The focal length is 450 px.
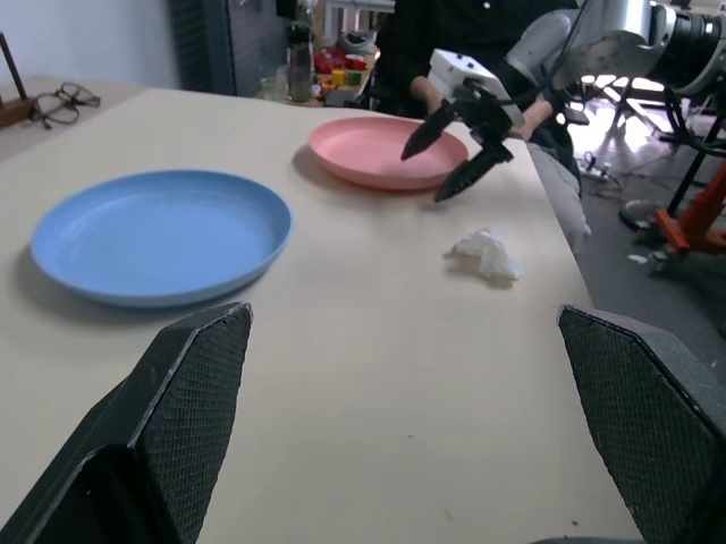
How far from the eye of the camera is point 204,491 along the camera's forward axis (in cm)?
7.5

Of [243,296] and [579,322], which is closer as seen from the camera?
[579,322]

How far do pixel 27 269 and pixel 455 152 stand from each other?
448 mm

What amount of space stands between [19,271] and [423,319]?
299mm

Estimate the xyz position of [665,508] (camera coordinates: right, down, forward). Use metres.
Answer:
(0.046, 0.036, 0.067)

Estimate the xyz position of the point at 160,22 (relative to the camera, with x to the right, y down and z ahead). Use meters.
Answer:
(-0.490, -0.611, 1.056)

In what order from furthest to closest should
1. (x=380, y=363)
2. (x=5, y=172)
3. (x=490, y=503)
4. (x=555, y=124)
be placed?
1. (x=555, y=124)
2. (x=5, y=172)
3. (x=380, y=363)
4. (x=490, y=503)

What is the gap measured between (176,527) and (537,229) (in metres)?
0.43

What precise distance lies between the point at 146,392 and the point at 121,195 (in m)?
0.39

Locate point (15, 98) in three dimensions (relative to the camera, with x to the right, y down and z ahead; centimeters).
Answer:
(-51.4, -26.2, 64.5)

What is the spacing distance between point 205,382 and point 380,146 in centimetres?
52.9

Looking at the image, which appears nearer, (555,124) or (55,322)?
(55,322)

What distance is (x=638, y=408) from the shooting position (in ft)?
0.24

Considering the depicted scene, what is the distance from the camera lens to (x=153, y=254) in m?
0.35

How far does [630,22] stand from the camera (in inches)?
13.83

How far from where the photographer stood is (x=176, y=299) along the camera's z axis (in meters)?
0.29

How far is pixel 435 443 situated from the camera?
0.24m

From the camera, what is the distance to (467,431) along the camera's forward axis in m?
0.24

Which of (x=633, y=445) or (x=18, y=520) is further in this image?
(x=633, y=445)

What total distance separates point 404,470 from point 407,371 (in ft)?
0.22

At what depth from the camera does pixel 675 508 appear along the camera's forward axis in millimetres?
65

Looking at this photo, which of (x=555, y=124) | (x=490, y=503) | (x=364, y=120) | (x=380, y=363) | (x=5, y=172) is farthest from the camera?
(x=555, y=124)

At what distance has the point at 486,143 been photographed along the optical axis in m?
0.43
